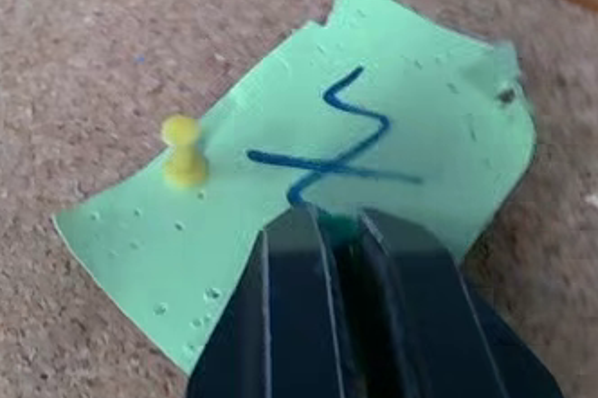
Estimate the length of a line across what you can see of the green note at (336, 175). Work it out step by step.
Real size ≈ 8.0 cm
Edge pixels: (141, 328), (506, 43)
Size in the image = √((506 - 141)² + (328 - 43)²) = 463 px
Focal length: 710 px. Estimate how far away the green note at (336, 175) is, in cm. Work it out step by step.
Distance = focal length × real size / size in the image = 710 × 8.0 / 463 = 12.3 cm
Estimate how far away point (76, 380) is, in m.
0.107
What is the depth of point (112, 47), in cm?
13.9
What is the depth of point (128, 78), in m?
0.134
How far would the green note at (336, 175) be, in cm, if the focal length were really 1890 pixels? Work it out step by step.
Distance = focal length × real size / size in the image = 1890 × 8.0 / 463 = 32.7 cm
